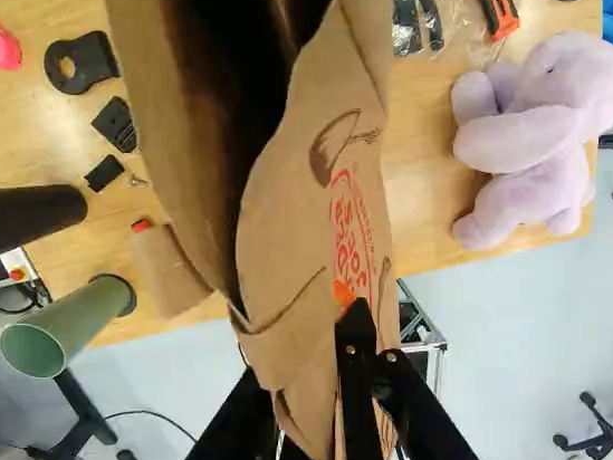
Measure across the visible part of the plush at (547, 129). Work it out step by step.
True span ≈ 24.7 cm
Edge pixels: (547, 40), (547, 227)
Apparent span = 227 − 40 = 187 px
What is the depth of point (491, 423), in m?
1.68
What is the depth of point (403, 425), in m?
0.11
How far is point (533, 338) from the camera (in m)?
1.48
